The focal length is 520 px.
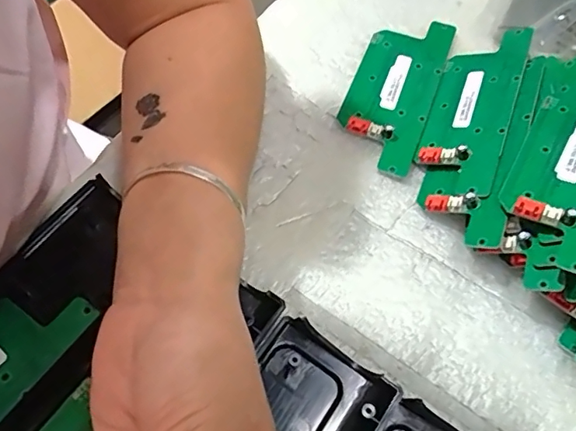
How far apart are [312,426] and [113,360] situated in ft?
0.34

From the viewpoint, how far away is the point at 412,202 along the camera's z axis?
1.008 ft

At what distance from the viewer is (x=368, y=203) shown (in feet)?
1.01

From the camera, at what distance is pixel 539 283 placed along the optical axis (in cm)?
25.6

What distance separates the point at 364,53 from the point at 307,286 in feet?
0.57

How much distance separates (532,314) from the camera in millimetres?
279

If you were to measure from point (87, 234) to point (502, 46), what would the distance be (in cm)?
29.0

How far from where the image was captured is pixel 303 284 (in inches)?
11.14

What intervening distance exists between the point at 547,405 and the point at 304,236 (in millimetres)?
152

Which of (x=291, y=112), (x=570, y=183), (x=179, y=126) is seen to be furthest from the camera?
(x=291, y=112)

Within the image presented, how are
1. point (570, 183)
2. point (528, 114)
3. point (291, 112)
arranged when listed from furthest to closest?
point (291, 112), point (528, 114), point (570, 183)

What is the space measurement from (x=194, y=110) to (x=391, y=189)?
13.3 cm

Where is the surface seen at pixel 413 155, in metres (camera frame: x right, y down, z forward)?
(0.078, -0.037, 0.316)

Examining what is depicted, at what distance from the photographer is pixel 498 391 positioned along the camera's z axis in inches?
10.21

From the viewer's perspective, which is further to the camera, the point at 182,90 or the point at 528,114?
the point at 528,114

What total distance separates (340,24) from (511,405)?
0.27 metres

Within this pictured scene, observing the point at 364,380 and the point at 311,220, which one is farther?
the point at 311,220

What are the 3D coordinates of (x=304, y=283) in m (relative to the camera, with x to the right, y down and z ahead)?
(0.009, 0.037, 0.283)

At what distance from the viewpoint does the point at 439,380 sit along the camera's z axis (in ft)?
0.86

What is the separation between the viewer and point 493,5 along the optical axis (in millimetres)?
360

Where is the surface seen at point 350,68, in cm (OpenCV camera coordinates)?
(4.3, -10.1, 35.3)

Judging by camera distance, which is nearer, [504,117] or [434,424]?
[434,424]

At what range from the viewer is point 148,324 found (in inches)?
7.22
